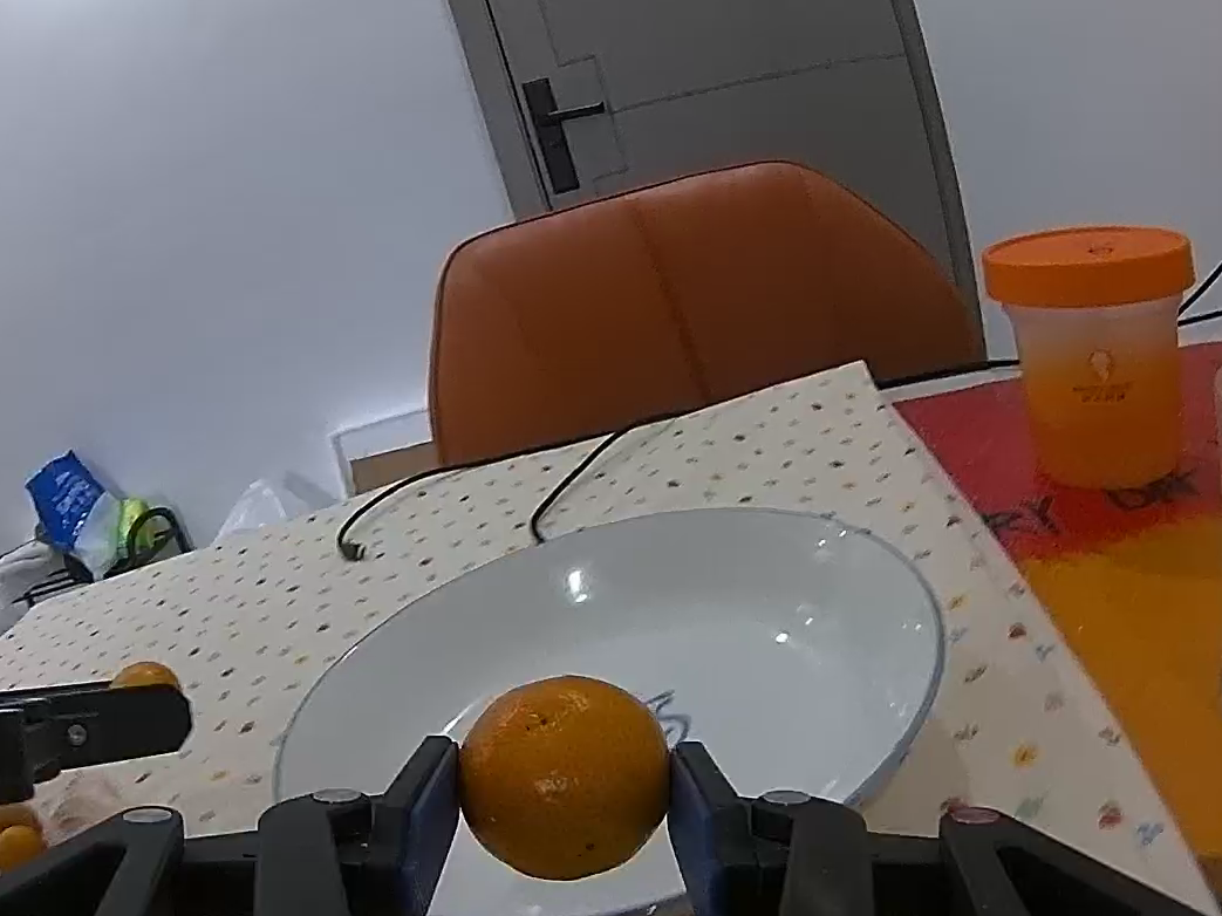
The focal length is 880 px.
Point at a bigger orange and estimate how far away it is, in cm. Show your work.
Pixel: (566, 760)
Edge pixels: (564, 676), (564, 880)
Apparent size = 880 - 676 = 204 px
True size: about 3.1 cm
Depth = focal length * true size / apparent size = 880 * 3.1 / 204 = 13.4 cm
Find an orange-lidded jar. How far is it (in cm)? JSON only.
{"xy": [1093, 301], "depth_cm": 30.1}
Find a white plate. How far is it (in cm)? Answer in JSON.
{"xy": [780, 640], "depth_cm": 29.2}
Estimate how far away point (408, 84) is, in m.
1.57
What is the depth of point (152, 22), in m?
1.51
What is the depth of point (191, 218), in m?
1.70
